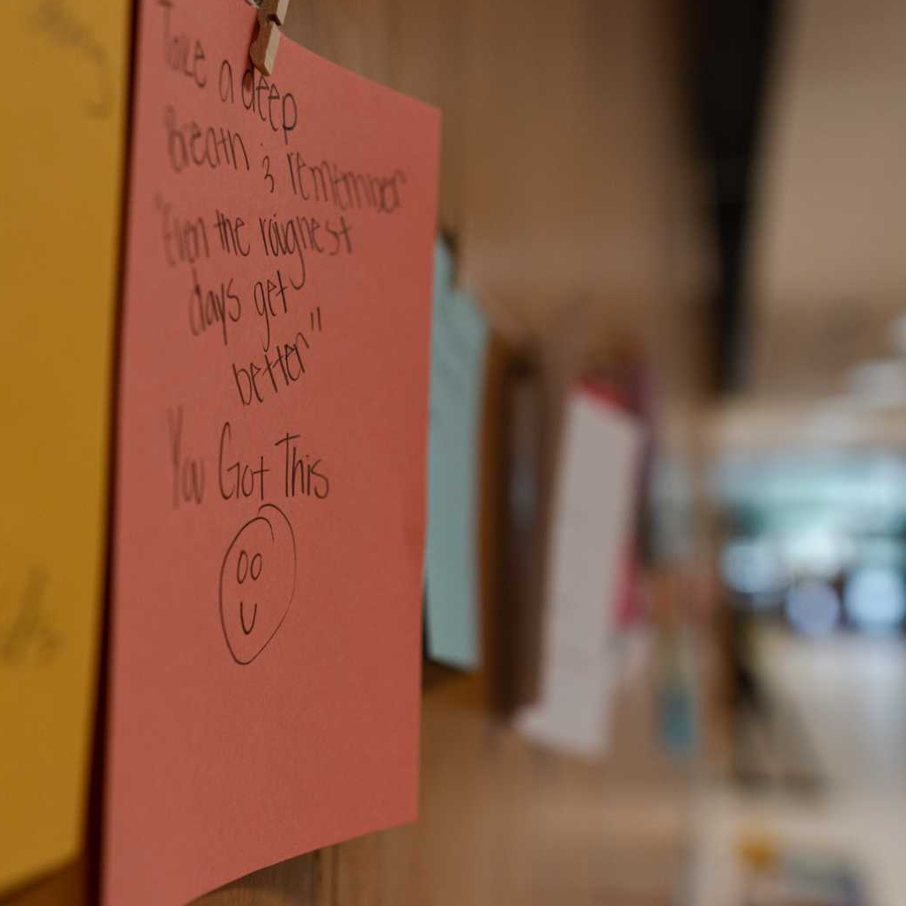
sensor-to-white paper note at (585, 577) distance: 0.807 m
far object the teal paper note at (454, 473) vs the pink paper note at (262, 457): the teal paper note
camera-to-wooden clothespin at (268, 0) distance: 0.346 m
